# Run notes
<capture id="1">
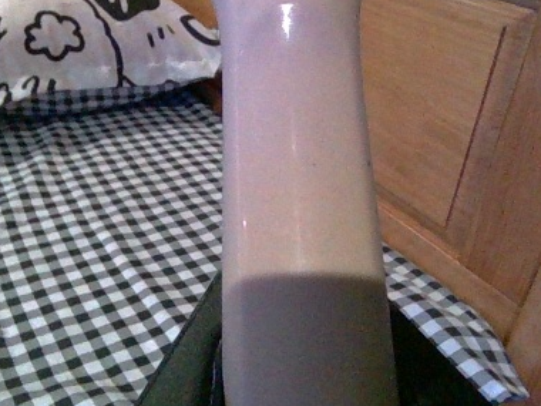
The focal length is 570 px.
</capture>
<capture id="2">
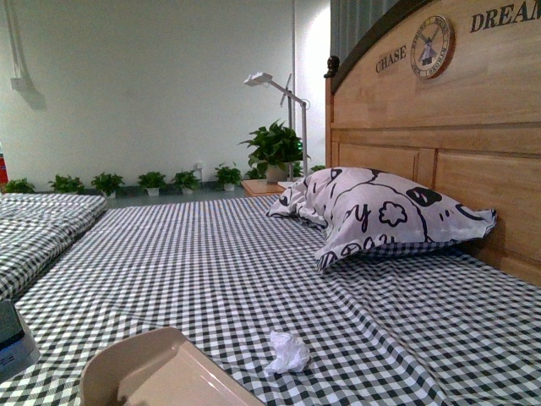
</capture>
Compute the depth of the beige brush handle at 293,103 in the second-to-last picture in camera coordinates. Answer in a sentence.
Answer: The depth is 8.3 centimeters.
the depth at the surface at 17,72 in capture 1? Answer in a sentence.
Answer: The camera is 64.7 centimeters from the surface at 17,72 in capture 1.
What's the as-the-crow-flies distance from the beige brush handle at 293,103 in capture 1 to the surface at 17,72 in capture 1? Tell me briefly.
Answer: roughly 65.5 centimeters
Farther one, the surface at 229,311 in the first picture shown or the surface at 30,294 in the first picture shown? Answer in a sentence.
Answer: That would be the surface at 30,294 in the first picture shown.
